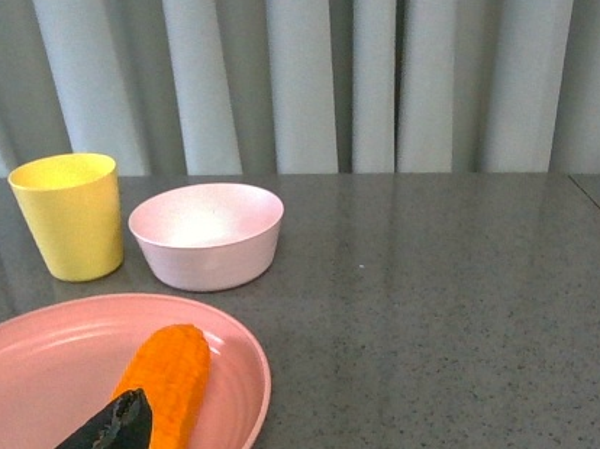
If your eyes travel down the frame, which of the cup or the orange corn is the final one they meet?
Answer:
The orange corn.
Facing the same way as the lens, would the cup be off to your right or left?
Answer:
Left.
From the wrist camera's view, if the gripper slides left, is it moving away from or toward the orange corn?
Answer:
Toward.
If the photo is flipped horizontally, on which side of the cup would the orange corn appear: left or right?
Answer:
Left.
